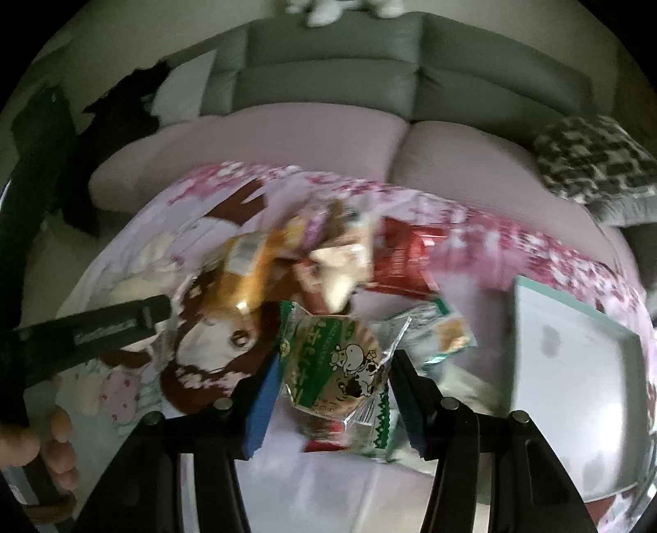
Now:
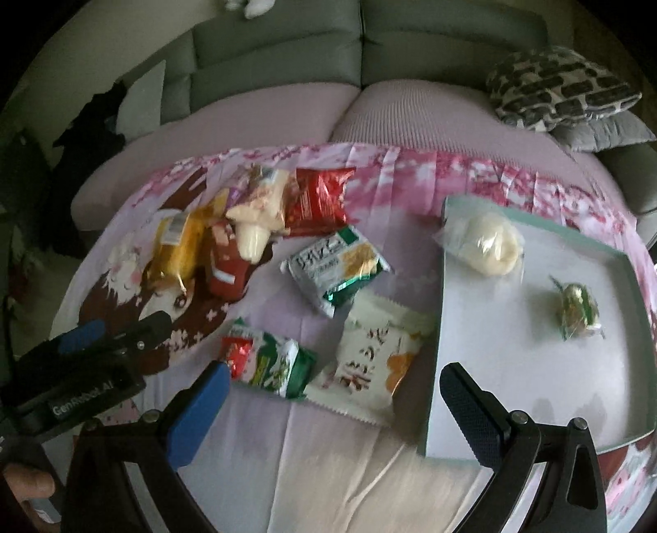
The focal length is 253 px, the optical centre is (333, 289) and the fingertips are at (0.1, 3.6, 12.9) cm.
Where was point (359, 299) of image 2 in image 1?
[448, 371]
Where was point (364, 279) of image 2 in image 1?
[454, 353]
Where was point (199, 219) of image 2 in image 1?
[269, 248]
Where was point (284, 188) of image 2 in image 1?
[371, 236]
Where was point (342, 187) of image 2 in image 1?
[429, 249]
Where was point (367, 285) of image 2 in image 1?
[451, 357]
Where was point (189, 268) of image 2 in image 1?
[255, 304]
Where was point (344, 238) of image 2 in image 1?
[440, 310]
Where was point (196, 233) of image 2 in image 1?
[266, 263]
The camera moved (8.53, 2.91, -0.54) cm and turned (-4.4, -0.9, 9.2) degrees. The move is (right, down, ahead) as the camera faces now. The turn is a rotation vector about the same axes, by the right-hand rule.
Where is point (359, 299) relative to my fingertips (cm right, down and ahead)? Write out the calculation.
In image 1: (448, 371)
Lens distortion: too large to triangulate
Depth by eye ≈ 19.1 cm
Right of the camera = (x - centre x) * depth / focal length = (359 - 333) * 19.1 / 253 = 2.0 cm
Down from the camera = (y - centre y) * depth / focal length = (299 - 289) * 19.1 / 253 = 0.8 cm
From the fingertips = (right, down, depth) - fingertips = (2.0, 0.8, 19.1) - (0.1, 3.6, 12.9) = (1.9, -2.8, 6.2) cm
If I closed now, would that point be between the fingertips? no
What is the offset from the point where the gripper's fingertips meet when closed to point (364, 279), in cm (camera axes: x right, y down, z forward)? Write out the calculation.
In image 1: (454, 353)
Lens distortion: too large to triangulate
Depth by eye ≈ 19.8 cm
Right of the camera = (x - centre x) * depth / focal length = (364 - 333) * 19.8 / 253 = 2.4 cm
Down from the camera = (y - centre y) * depth / focal length = (279 - 289) * 19.8 / 253 = -0.8 cm
From the fingertips = (right, down, depth) - fingertips = (2.4, -0.8, 19.8) - (0.1, 3.6, 12.9) = (2.3, -4.4, 6.9) cm
If I closed now, would that point be between the fingertips? no
